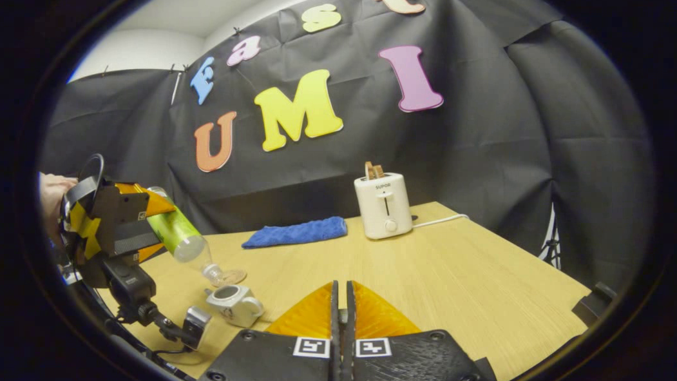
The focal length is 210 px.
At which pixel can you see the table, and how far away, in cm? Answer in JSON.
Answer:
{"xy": [479, 284], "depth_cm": 20.2}

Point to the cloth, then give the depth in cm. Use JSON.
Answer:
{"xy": [295, 232], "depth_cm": 65.5}

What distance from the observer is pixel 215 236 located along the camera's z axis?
89.0cm

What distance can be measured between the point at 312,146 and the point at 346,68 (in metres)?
0.382

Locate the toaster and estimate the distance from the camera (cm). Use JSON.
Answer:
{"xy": [384, 205], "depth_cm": 47.2}

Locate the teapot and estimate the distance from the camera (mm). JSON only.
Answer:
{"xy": [234, 305], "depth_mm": 194}

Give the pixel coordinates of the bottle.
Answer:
(183, 239)

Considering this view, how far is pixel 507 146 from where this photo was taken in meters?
0.486

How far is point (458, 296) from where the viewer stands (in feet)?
0.648

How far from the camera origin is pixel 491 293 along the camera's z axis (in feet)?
0.569

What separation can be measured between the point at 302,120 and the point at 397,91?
382mm

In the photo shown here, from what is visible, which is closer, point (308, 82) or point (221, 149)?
point (308, 82)

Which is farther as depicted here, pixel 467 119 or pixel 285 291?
pixel 467 119

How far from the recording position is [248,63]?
0.823 metres

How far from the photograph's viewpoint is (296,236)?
61.6 centimetres

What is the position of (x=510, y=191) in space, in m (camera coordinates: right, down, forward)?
(0.554, 0.002, 0.491)

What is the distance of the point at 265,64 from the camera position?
794 mm

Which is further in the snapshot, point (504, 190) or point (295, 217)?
point (295, 217)

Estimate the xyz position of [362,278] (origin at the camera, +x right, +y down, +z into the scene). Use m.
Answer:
(0.041, 0.172, 0.321)

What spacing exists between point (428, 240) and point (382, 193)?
164 mm

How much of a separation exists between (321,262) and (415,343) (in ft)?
1.283

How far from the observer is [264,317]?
0.236m
